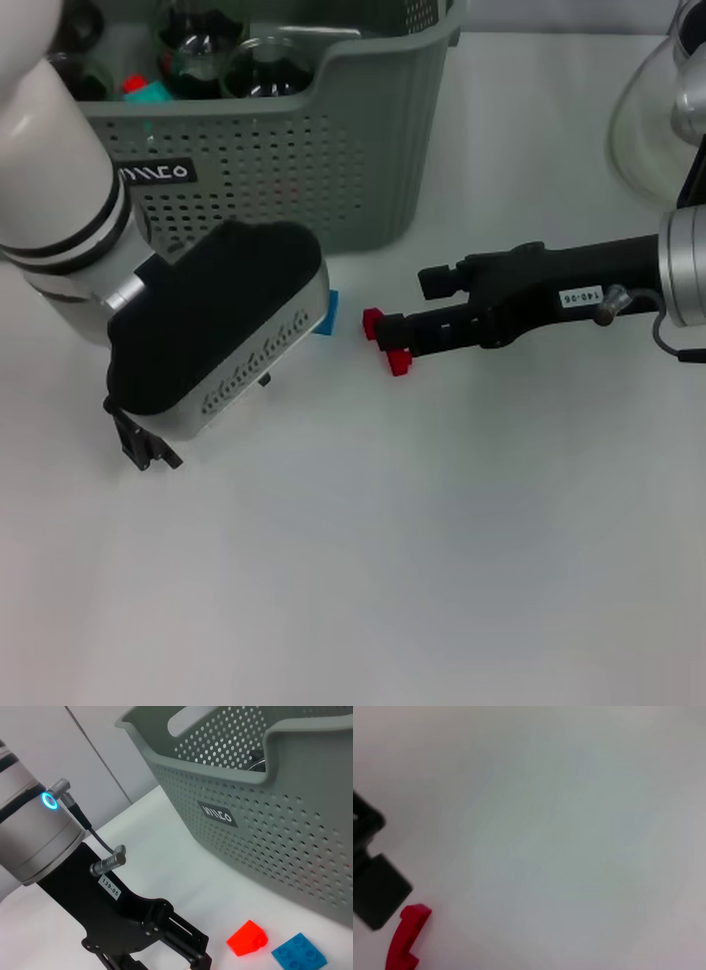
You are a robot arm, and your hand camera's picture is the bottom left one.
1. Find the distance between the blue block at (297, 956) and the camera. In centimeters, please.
About 27.0 cm.
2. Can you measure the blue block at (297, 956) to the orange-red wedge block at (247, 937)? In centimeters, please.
Somewhere around 4.5 cm.
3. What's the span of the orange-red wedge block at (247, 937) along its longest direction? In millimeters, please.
It's about 33 mm long.
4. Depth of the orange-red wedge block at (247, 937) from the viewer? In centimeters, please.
About 29.7 cm from the camera.
